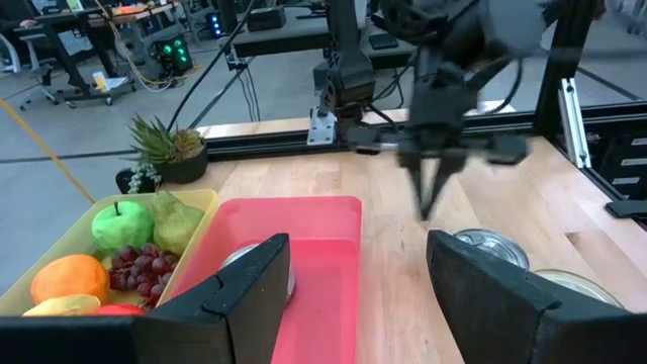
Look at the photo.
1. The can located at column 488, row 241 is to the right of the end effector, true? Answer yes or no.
yes
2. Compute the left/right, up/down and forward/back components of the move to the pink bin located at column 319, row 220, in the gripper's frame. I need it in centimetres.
left: 2; down: 14; forward: 30
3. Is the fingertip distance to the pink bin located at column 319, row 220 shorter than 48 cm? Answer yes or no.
yes
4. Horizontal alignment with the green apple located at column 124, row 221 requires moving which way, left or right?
left
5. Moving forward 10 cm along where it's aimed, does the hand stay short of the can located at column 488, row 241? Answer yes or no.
yes
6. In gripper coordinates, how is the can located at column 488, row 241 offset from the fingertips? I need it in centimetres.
right: 17; down: 13; forward: 23
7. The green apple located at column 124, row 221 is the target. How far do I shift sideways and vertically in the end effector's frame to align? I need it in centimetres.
left: 27; down: 13
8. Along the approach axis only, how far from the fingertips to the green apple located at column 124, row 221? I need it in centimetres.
28
